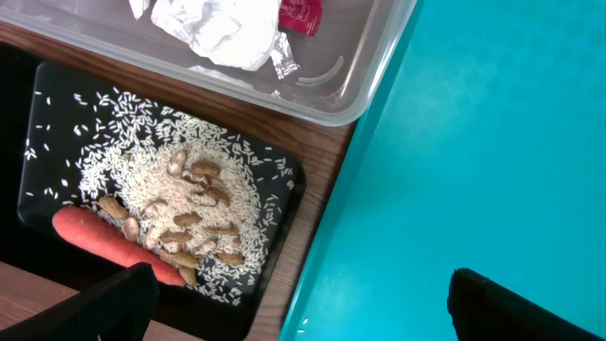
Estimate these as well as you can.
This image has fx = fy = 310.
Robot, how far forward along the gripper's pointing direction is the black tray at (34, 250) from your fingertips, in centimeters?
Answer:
about 16.2 cm
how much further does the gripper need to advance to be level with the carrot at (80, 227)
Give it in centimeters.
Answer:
about 15.6 cm
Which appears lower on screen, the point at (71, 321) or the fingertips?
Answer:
the point at (71, 321)
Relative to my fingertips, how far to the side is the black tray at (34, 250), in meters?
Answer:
left: 0.264 m
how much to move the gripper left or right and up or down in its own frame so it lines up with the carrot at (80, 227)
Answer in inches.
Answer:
left: 8.0 in; down: 3.8 in
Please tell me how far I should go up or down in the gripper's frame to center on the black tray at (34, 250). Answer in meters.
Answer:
down: 0.129 m
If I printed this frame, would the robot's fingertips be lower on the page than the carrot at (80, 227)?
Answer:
yes
